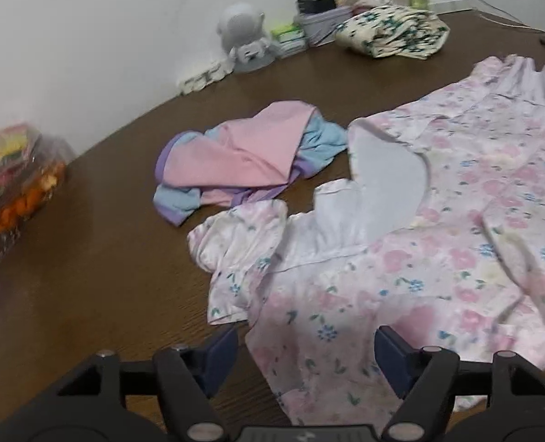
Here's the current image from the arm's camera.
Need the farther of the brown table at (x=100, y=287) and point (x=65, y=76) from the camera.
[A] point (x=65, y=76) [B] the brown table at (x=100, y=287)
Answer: [A] point (x=65, y=76)
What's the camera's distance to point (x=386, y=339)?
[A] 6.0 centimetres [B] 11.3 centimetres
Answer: [B] 11.3 centimetres
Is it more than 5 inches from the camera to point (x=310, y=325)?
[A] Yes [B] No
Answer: [A] Yes
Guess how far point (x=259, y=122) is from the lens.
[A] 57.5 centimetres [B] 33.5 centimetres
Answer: [B] 33.5 centimetres
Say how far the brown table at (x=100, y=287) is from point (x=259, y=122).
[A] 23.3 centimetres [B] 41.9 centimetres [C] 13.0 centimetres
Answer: [A] 23.3 centimetres
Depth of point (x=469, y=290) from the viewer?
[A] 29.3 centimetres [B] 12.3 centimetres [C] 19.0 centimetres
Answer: [C] 19.0 centimetres
